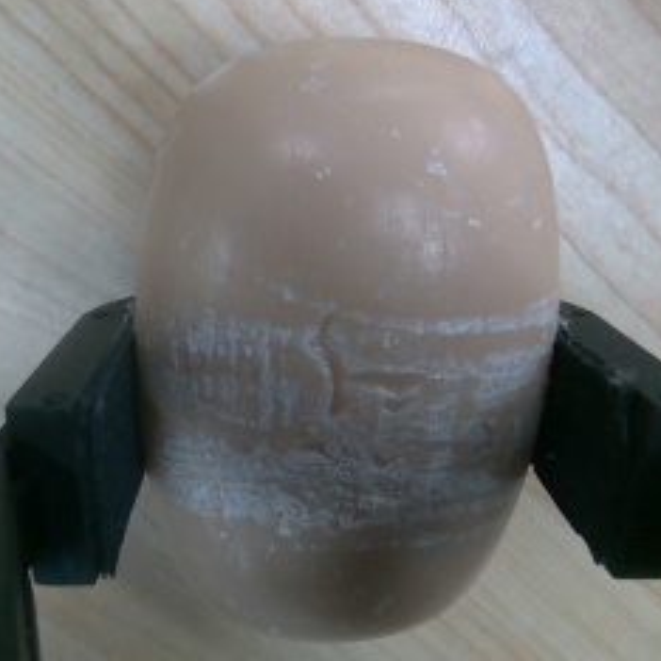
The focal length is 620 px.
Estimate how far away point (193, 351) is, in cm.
7.1
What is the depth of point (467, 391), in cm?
7.0
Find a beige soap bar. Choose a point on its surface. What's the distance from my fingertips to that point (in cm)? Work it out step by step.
Where the fingertips would meet: pixel (346, 357), depth ~ 11.2 cm
Beige soap bar: pixel (346, 275), depth ~ 6.4 cm
Ahead = object depth - fingertip depth = 6.4 - 11.2 = -4.8 cm
Right of the fingertips ~ -0.4 cm
Down from the fingertips ~ -1.1 cm
Straight-line distance = sqrt(ahead**2 + right**2 + down**2) = sqrt((-4.8)**2 + (-0.4)**2 + (-1.1)**2) = 4.9 cm
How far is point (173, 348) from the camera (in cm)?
7.2
